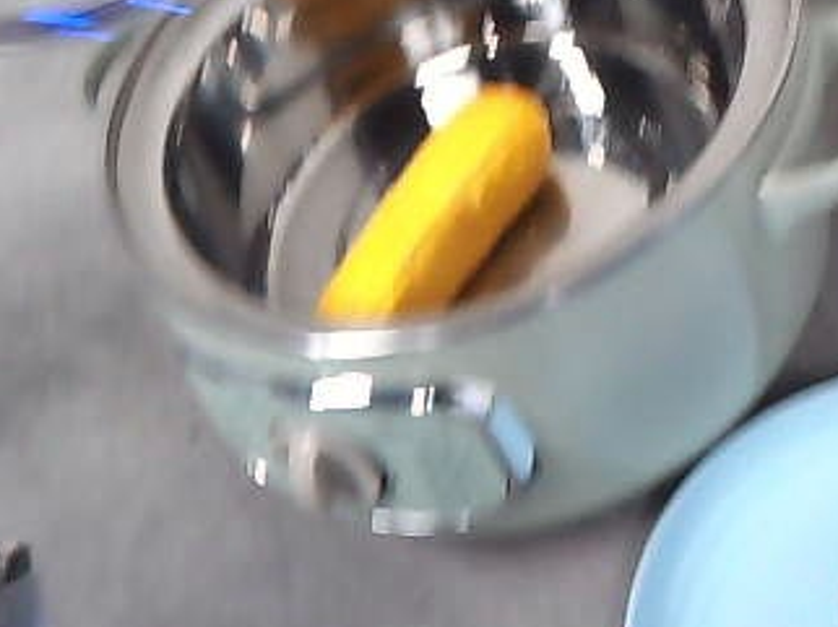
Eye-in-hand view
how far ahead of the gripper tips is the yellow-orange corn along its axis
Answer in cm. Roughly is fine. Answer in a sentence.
The along-axis distance from the fingertips to the yellow-orange corn works out to 29 cm.
